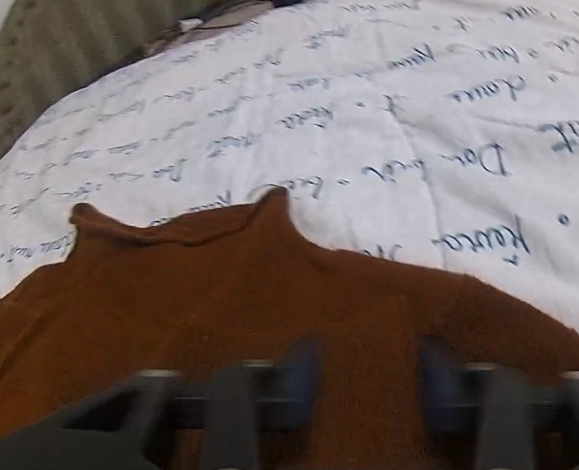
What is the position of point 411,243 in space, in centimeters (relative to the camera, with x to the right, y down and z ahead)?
(5.4, 0.4, 20.4)

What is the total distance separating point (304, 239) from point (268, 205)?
35 millimetres

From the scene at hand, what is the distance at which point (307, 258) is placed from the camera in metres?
0.221

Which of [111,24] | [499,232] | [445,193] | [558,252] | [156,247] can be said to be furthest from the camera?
[111,24]

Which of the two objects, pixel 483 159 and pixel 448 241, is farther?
pixel 483 159

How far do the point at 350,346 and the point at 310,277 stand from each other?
47 mm

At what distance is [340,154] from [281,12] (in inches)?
11.03

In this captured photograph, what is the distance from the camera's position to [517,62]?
0.275 meters

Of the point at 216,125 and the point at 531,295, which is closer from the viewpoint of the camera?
the point at 531,295

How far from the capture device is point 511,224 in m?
0.184

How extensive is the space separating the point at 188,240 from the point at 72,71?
89.6 cm

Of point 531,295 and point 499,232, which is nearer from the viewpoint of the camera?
point 531,295

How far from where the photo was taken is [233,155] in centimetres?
32.5

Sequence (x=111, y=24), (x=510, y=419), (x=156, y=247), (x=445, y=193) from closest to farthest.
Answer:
(x=510, y=419)
(x=445, y=193)
(x=156, y=247)
(x=111, y=24)

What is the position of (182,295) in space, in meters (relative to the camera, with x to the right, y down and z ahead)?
(-0.056, 0.031, 0.236)

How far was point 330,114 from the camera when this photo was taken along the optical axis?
0.308m

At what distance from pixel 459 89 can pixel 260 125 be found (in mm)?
144

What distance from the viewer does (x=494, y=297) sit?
15.5 centimetres

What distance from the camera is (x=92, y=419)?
78 mm

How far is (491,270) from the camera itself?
0.565 ft

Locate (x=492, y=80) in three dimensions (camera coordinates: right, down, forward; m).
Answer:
(0.128, -0.101, 0.269)

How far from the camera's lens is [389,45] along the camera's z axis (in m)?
0.352

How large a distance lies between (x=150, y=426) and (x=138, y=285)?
19.4 cm
